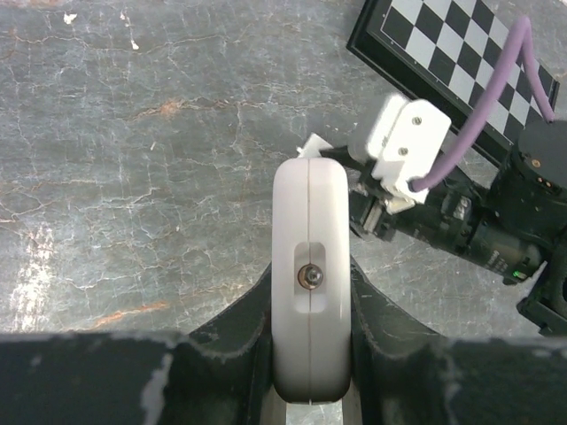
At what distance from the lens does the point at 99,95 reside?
0.319 metres

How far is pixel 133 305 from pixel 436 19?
433mm

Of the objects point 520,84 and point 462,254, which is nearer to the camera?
point 462,254

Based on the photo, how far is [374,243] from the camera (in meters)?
0.417

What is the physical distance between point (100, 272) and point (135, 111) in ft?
0.438

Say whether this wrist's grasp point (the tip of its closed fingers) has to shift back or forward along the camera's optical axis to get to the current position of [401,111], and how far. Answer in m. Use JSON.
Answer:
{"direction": "forward", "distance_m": 0.061}

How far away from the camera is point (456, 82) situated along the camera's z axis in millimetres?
433

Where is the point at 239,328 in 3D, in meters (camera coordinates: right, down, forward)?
(-0.009, 0.024, 0.081)

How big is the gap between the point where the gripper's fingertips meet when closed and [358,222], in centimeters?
12.5

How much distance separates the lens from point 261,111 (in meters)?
0.373

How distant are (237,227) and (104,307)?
124mm

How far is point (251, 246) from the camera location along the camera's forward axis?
362 mm

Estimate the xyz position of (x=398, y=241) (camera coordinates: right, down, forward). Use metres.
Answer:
(0.133, 0.033, 0.431)

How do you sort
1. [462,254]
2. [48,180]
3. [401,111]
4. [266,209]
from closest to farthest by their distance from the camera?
[401,111] < [462,254] < [48,180] < [266,209]

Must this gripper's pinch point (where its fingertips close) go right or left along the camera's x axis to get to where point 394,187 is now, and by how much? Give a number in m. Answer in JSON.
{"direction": "right", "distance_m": 0.052}

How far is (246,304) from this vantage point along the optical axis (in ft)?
0.319

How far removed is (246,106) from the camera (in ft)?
1.206

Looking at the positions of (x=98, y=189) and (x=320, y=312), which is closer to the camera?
(x=320, y=312)

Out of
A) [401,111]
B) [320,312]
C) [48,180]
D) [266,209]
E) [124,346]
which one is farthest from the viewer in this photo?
[266,209]

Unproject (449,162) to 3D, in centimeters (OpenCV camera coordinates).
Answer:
(9.8, -2.9, 21.7)

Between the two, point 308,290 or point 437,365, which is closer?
point 437,365

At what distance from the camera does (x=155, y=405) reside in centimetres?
3.8

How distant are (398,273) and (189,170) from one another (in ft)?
0.831

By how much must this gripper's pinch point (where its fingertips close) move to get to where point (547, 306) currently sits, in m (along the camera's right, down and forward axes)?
(0.163, 0.044, 0.089)

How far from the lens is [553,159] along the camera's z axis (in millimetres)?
198

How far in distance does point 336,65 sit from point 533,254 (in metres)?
0.276

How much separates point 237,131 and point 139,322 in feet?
0.609
